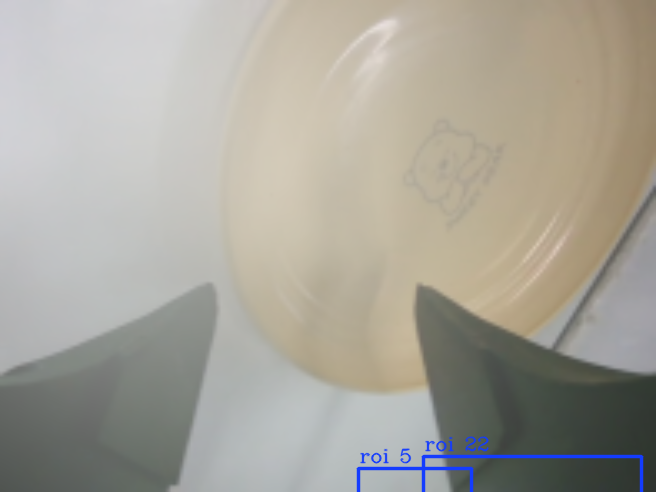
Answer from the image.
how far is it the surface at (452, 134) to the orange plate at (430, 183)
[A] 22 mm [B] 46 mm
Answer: A
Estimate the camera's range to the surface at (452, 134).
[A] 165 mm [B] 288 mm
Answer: A
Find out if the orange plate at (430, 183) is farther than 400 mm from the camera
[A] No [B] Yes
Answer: A
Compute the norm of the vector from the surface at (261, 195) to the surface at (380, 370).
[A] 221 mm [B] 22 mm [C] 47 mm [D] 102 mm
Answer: D
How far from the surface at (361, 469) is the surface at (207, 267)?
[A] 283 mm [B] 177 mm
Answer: B
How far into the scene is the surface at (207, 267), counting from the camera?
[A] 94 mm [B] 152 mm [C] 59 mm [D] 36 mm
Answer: B
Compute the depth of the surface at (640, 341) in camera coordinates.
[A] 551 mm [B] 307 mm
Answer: B
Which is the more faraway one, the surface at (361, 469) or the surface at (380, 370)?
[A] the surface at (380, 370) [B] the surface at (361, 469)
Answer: B
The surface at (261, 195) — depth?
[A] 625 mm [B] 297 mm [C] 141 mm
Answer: C
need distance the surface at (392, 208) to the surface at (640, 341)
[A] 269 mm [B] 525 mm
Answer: A
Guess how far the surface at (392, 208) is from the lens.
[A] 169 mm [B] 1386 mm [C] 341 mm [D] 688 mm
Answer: A
